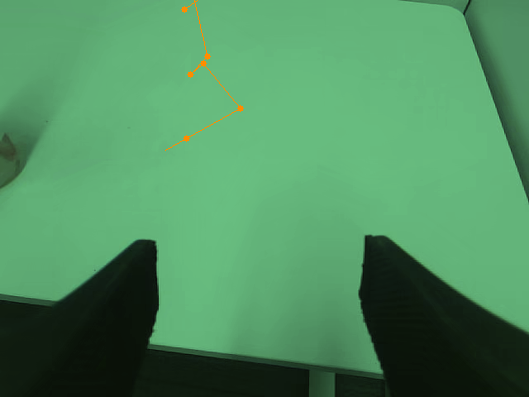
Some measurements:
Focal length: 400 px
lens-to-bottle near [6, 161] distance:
0.40m
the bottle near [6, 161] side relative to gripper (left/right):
Left
